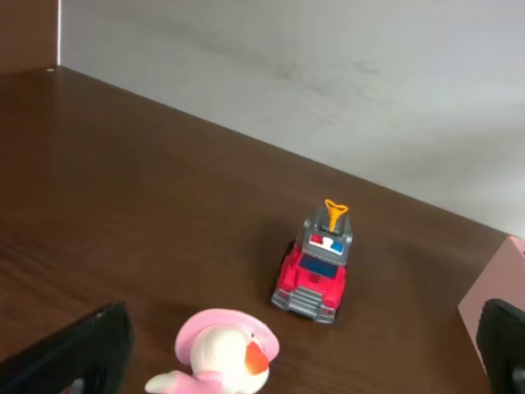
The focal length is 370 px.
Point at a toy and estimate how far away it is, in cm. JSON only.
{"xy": [312, 276], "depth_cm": 31.1}
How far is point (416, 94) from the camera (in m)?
0.562
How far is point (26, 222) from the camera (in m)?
0.323
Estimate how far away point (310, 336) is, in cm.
31.3
